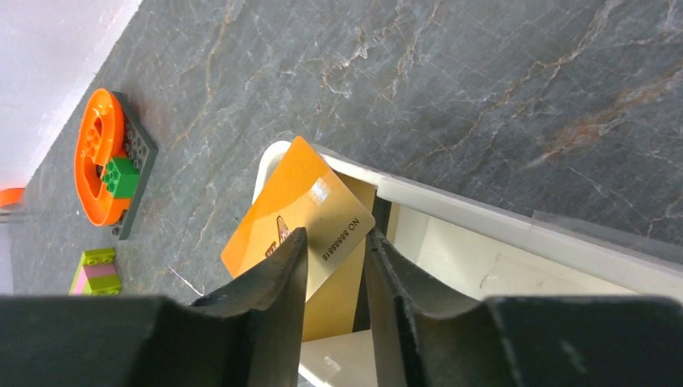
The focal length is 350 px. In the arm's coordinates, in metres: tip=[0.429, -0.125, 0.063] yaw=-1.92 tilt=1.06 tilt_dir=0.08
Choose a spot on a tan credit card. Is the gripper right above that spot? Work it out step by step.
Tan credit card: at (304, 199)
Going straight down, the gripper lands at: (336, 233)
Offset right in the picture ≈ -0.009 m
Offset up in the picture ≈ 0.015 m
Picture right, in the arm's axes = (cos(yaw), sin(yaw)) = (cos(-1.92), sin(-1.92)) = (-0.342, -0.940)
Picture up, in the arm's axes = (-sin(yaw), cos(yaw)) = (0.940, -0.342)
Move = offset right × picture right + offset up × picture up = -0.009 × (-0.342, -0.940) + 0.015 × (0.940, -0.342) = (0.017, 0.003) m
Goal = tip + move = (0.429, -0.125) + (0.017, 0.003) = (0.446, -0.122) m
Distance to move = √(0.017² + 0.003²) = 0.017 m
Lined up (within 0.02 m)? 0.017 < 0.02, so yes
